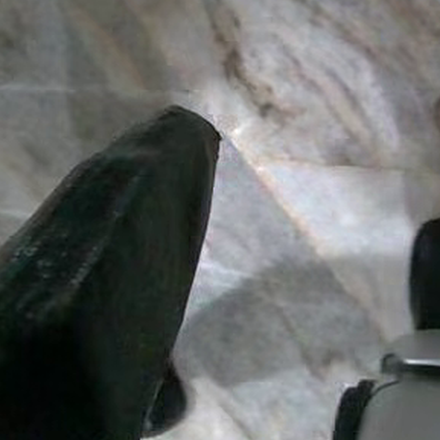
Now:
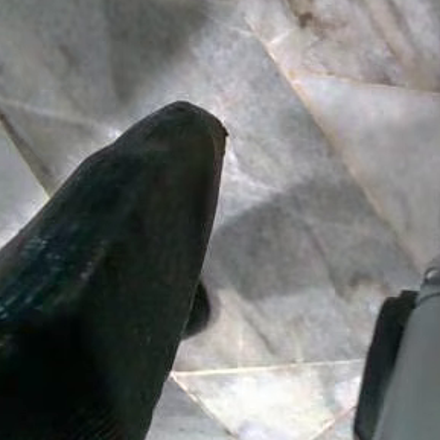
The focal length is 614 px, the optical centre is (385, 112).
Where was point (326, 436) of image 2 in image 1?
out of view
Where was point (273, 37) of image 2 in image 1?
[235, 127]
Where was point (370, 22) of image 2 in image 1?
[327, 107]
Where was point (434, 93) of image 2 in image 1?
[393, 171]
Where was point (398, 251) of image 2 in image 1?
[367, 327]
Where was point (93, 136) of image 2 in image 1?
hidden
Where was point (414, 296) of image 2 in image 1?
[371, 386]
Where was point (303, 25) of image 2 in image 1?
[264, 114]
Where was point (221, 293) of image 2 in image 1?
[196, 382]
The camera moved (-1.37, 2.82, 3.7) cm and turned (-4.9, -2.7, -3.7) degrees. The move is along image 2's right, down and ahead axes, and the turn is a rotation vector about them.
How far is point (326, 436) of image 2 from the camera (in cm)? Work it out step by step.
Match in image 1: out of view, so can't triangulate
Estimated depth ≈ 67.9 cm
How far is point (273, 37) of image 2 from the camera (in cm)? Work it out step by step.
Match in image 1: (235, 127)
Lens distortion: small
Without the rotation = (235, 127) rotated by (4.9, 2.7, 3.7) degrees = (266, 66)
Disparity in y = 66 − 37 = 29 px
Pixels from centre = 66 − 112 = -46 px
Depth = (focal length × move down − pixels from centre × move ahead) / disparity = (614 × 2.82 − (-46) × 3.7) / 29 = (1731.48 − (-170.2)) / 29 = 1901.68 / 29 = 65.6 cm
